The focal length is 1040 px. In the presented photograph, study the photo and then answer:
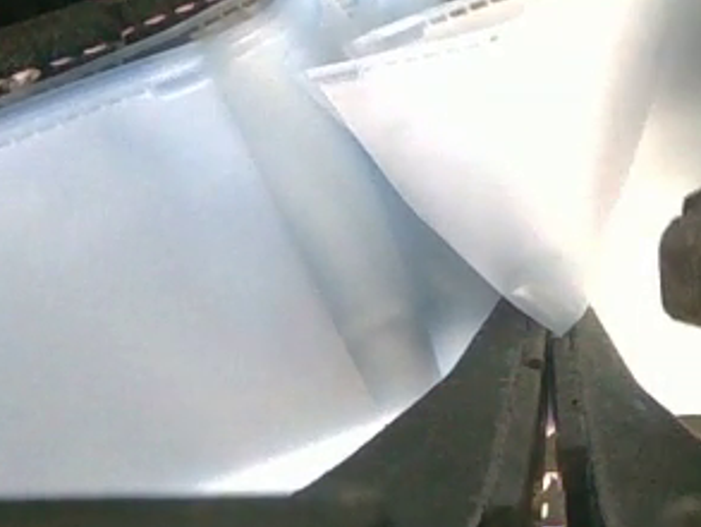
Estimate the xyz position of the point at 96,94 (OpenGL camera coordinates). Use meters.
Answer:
(-0.024, 0.017, -0.108)

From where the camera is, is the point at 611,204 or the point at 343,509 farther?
the point at 611,204

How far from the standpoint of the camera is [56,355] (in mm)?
127

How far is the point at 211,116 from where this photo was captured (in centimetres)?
11.2

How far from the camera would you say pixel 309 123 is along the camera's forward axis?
11.5 centimetres

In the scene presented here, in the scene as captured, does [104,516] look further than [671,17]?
No

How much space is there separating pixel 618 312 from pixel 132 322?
0.212ft

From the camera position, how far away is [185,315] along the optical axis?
0.13 m

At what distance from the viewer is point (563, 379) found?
107 millimetres

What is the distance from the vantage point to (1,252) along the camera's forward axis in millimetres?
116

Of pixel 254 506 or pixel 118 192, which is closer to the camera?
pixel 254 506

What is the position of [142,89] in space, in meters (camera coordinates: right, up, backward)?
(-0.020, 0.018, -0.109)

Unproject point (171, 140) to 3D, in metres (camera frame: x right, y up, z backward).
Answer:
(-0.018, 0.013, -0.113)

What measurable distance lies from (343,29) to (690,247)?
4.2cm

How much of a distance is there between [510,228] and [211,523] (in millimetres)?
96

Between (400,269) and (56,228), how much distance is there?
0.04 meters

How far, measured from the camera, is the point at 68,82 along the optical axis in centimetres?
10.7

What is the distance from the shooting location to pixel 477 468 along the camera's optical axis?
0.09 metres

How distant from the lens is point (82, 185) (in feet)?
0.37

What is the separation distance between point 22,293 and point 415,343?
0.05m
